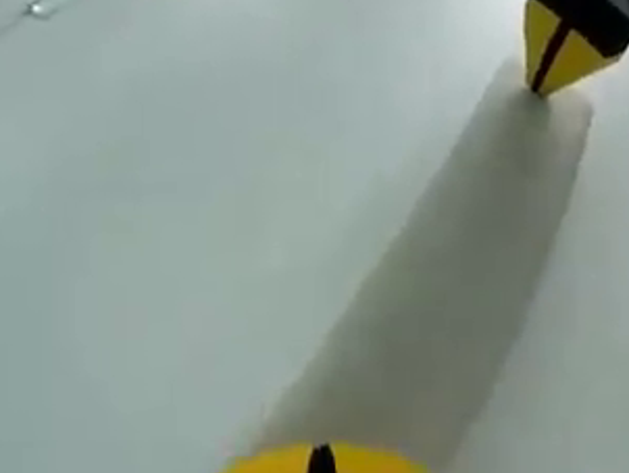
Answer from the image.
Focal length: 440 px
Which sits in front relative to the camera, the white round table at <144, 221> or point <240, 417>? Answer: point <240, 417>
